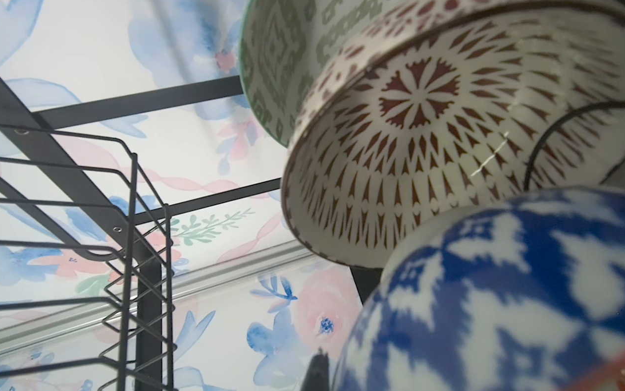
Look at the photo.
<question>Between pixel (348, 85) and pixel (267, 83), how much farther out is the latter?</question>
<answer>approximately 6.3 cm</answer>
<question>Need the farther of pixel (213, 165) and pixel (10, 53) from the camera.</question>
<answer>pixel (213, 165)</answer>
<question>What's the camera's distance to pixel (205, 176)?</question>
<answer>approximately 45.5 cm</answer>
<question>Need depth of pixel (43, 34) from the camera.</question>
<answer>approximately 28.7 cm</answer>
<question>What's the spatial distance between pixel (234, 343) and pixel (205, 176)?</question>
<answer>approximately 29.4 cm</answer>
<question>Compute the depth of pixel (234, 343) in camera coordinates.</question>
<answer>approximately 59.1 cm</answer>
